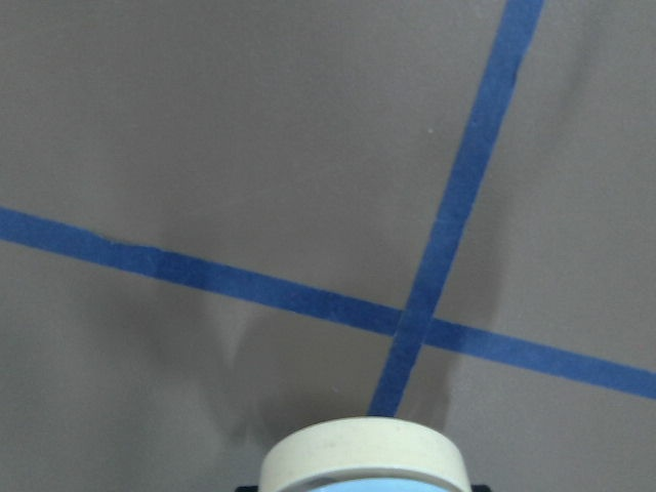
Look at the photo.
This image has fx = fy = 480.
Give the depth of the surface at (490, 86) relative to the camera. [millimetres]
137 mm
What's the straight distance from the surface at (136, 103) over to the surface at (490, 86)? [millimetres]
101 mm
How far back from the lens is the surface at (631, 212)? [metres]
0.147 m
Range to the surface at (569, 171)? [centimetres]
14.3 cm
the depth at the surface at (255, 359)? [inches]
6.3 in
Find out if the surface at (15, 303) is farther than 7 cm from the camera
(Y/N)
Y
